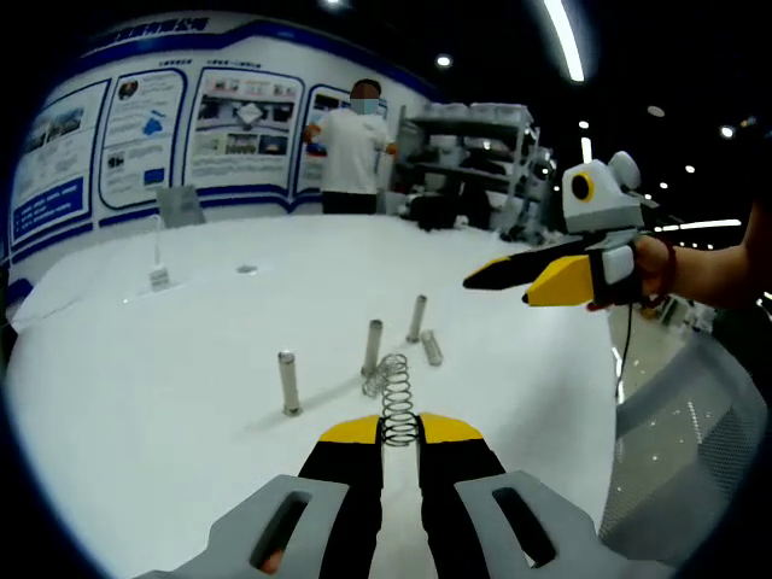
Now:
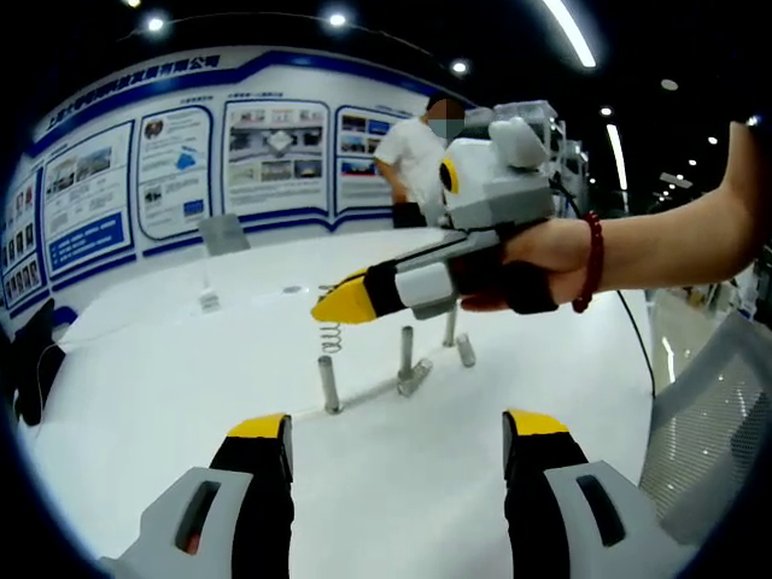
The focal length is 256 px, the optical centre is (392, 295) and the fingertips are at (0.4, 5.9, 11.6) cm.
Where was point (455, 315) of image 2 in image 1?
[423, 310]
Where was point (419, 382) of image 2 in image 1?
[383, 381]
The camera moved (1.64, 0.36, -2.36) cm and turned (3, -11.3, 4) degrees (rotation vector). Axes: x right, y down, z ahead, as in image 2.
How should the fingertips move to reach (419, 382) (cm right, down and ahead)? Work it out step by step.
In image 1: (383, 381)
Lens distortion: small
Corrected for the turn = (383, 381) rotated by (-3, 11.3, -4) degrees = (441, 396)
Shift in x = 441 − 419 = 22 px
Pixels from centre = 441 − 392 = 49 px
Depth = (focal length × move right − pixels from centre × move ahead) ÷ shift = (256 × 1.64 − 49 × (-2.36)) ÷ 22 = (419.84 − (-115.64)) ÷ 22 = 535.48 ÷ 22 = 24.3 cm
Right of the camera ≈ 2.7 cm
Down from the camera ≈ 8.7 cm
Offset = (right, down, depth) − fingertips = (2.7, 8.7, 24.3) − (0.4, 5.9, 11.6) = (2.3, 2.8, 12.7) cm
If I closed now, would that point be between the fingertips? no
